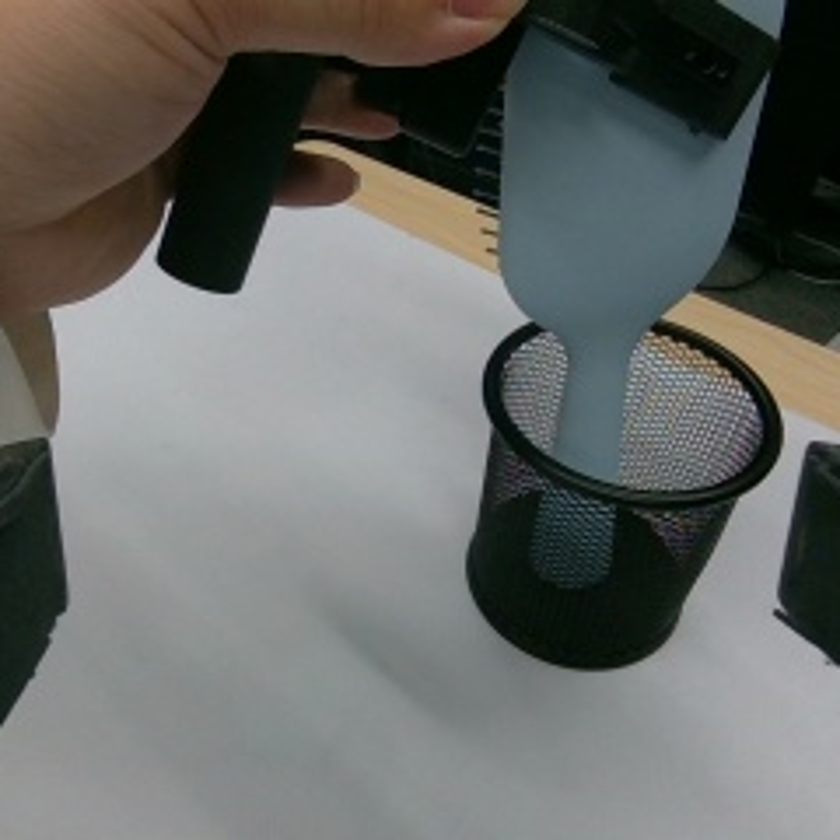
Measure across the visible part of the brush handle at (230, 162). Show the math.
Actual size ≈ 2.3 cm
Endpoints: (187, 146), (279, 181)
Size in pixels = √((279 - 187)² + (181 - 146)²) = 98 px
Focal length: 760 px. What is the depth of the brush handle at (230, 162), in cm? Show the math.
Distance = focal length × actual size / size in pixels = 760 × 2.3 / 98 = 17.8 cm
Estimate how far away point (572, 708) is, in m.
0.264
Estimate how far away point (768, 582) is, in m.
0.300
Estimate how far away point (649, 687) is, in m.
0.269
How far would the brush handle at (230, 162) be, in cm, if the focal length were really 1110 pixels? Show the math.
Distance = focal length × actual size / size in pixels = 1110 × 2.3 / 98 = 26.1 cm
